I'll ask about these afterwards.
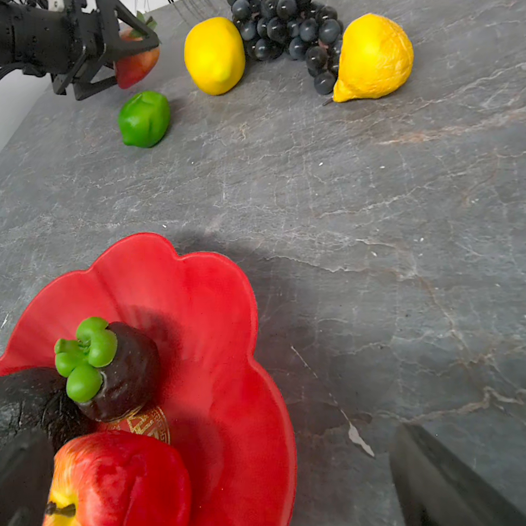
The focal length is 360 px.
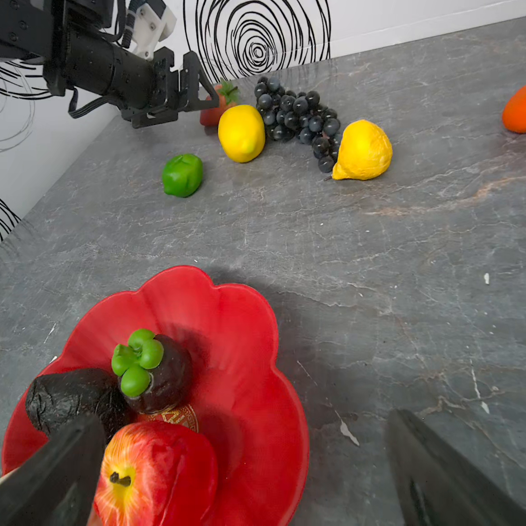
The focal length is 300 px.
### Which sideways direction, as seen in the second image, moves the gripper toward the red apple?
Left.

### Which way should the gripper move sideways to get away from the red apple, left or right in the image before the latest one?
Right.

